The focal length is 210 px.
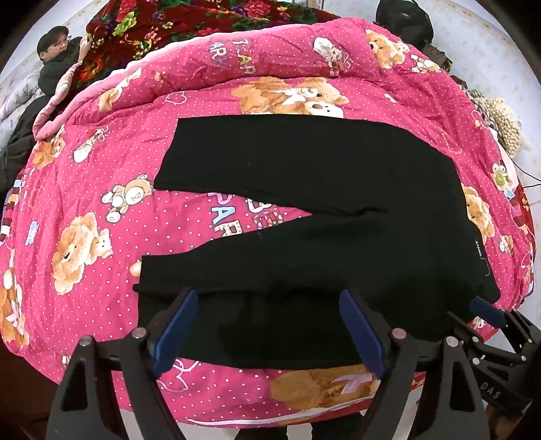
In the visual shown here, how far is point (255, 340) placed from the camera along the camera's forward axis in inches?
8.61

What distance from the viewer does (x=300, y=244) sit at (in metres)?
0.257

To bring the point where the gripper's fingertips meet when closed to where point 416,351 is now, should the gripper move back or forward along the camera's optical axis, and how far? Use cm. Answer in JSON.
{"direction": "back", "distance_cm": 7.5}

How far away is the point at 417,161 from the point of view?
301 millimetres

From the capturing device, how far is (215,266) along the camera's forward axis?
0.821ft

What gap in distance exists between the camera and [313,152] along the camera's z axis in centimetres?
30.1

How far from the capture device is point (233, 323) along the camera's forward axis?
226 millimetres

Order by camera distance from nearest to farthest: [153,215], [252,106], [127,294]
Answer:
1. [127,294]
2. [153,215]
3. [252,106]

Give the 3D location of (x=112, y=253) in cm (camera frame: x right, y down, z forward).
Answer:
(-23.9, 3.3, 25.5)

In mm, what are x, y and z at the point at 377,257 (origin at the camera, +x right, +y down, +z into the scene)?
(146, 33, 246)

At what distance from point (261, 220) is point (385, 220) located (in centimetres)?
17.6

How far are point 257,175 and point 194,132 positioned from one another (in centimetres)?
15.9

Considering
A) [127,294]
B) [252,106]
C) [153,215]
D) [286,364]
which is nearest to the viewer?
[286,364]

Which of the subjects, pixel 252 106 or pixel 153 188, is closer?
pixel 153 188

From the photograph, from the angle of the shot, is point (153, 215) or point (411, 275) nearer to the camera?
point (411, 275)

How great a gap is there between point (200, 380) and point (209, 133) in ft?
1.251

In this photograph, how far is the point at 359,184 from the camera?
28.0 centimetres

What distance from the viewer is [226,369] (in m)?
0.202

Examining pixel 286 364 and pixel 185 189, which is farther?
pixel 185 189

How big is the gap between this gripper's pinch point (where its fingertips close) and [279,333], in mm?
126

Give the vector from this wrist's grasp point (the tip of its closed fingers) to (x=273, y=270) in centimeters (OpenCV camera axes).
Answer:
(0.8, 1.2, 11.7)

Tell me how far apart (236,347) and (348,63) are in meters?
0.650

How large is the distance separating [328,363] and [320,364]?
0.033ft

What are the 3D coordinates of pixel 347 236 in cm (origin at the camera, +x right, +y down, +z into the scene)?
(10.4, 0.5, 25.5)

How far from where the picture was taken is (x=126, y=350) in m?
0.057

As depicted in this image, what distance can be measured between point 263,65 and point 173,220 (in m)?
0.389

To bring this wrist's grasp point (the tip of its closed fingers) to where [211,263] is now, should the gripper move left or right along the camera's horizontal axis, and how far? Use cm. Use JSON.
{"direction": "left", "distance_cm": 7.0}
